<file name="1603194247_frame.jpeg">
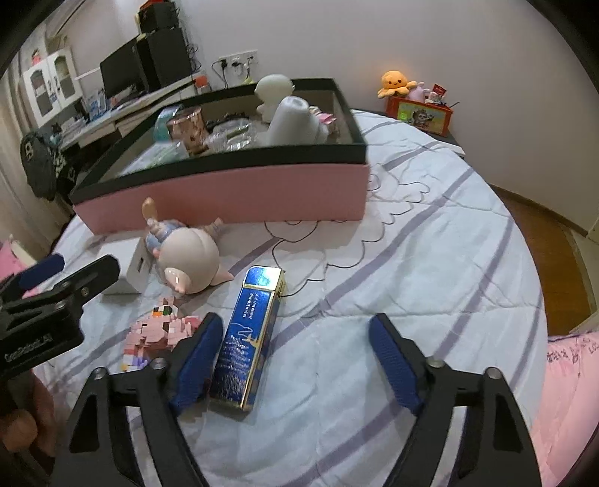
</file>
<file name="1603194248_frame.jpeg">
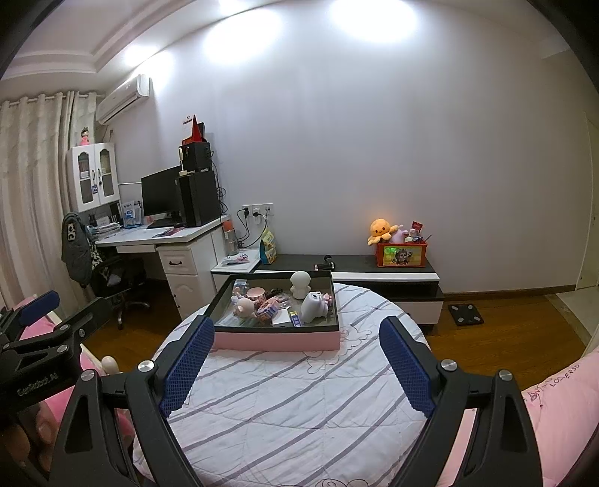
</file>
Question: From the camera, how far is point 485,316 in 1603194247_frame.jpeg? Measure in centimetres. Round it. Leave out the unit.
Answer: 10

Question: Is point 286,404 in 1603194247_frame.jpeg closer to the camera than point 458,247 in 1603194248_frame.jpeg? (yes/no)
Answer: Yes.

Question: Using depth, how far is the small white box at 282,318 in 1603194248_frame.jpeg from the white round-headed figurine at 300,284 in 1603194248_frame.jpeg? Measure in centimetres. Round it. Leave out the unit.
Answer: 12

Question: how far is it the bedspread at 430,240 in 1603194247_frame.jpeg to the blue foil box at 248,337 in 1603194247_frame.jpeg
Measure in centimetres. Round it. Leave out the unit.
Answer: 13

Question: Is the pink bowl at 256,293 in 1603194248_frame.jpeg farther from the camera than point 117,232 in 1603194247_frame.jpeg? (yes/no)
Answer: Yes.

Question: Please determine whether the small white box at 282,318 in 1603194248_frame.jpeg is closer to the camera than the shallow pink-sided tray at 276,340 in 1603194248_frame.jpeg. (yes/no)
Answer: No.

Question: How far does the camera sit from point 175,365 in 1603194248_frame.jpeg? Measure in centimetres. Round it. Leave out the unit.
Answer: 7

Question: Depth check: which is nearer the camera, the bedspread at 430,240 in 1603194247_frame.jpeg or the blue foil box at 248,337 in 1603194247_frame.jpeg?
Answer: blue foil box

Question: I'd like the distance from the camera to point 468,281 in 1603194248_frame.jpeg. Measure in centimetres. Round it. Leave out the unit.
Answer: 147

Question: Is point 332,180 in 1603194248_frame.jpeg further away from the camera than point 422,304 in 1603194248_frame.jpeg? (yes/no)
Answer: Yes.

